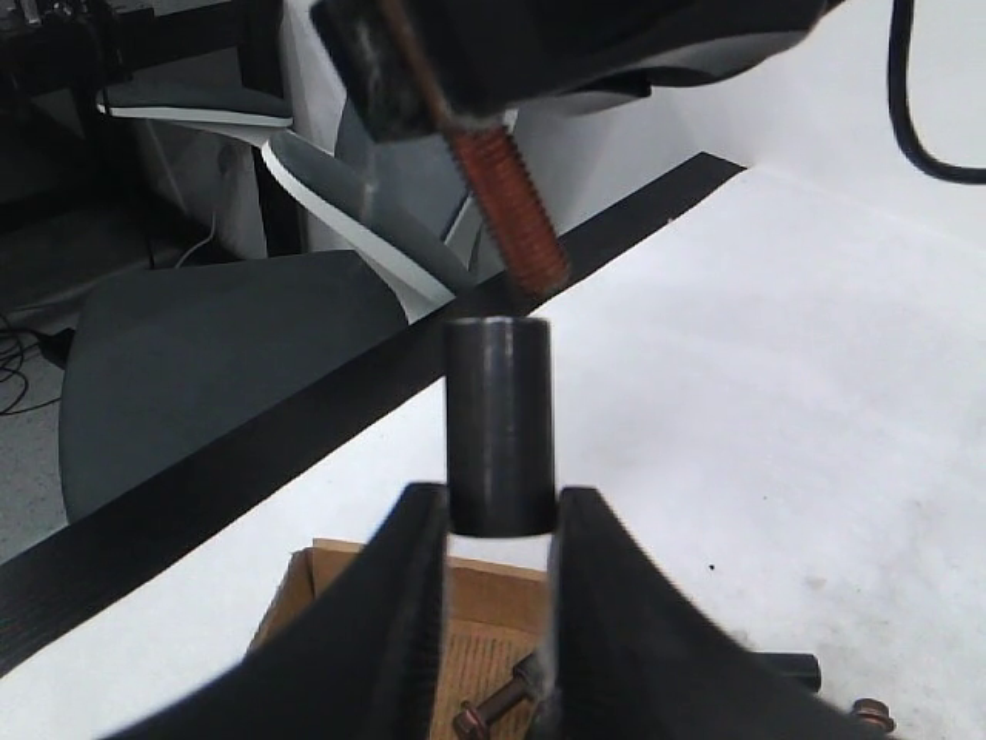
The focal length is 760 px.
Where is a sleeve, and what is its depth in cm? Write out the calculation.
Pixel: (498, 417)
Endpoints: (496, 316), (503, 538)
Span in the image = √((503 − 496)² + (538 − 316)²) = 222 px
Physical span ≈ 3.3 cm
Distance from the camera = focal length × physical span ÷ span in the image = 760 × 3.3 ÷ 222 = 11.3 cm
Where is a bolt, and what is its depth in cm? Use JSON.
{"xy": [509, 208], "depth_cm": 10.7}
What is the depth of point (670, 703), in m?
0.064
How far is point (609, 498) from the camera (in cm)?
44.8
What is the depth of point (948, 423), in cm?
50.7
